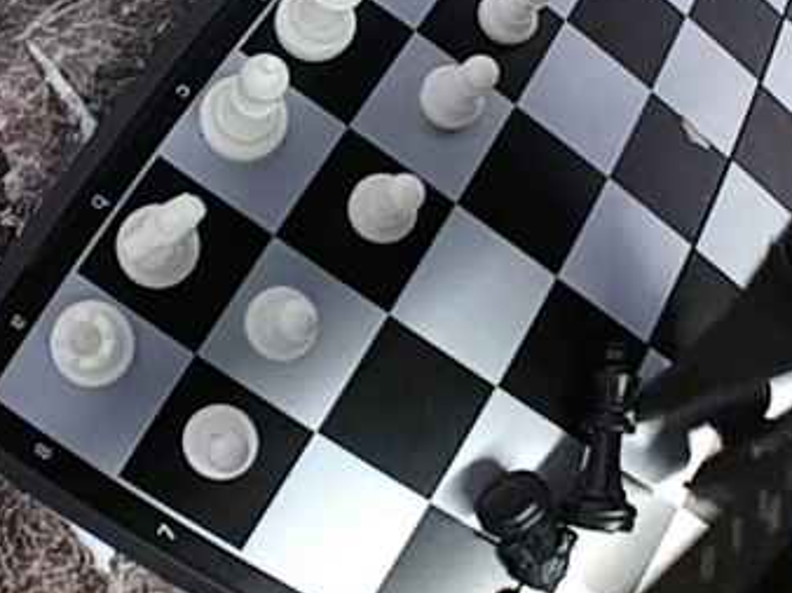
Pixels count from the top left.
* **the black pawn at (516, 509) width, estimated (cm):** 1.6
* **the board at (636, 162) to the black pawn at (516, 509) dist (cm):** 9.8
